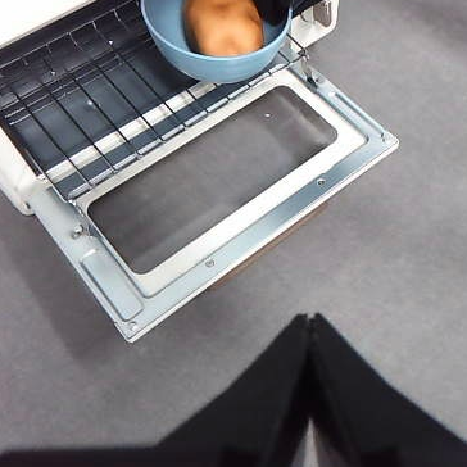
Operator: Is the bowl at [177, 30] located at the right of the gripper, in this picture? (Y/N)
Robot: N
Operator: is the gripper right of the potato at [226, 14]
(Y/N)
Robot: Y
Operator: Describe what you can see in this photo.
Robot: A small white toaster oven stands with its glass door folded open, and a blue bowl rests at the top of the view over its wire rack. In the bowl are a rounded orange-brown item that looks like a potato and something dark. The dark gripper reaches in from the bottom edge over a plain grey surface.
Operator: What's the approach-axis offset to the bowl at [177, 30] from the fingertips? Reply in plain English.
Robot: 41.3 cm along the approach axis.
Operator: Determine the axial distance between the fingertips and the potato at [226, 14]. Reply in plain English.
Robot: I'd say 38.8 cm.
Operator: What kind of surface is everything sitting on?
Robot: A plain grey surface
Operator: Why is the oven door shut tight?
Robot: The oven door isn't shut; it is folded down open.
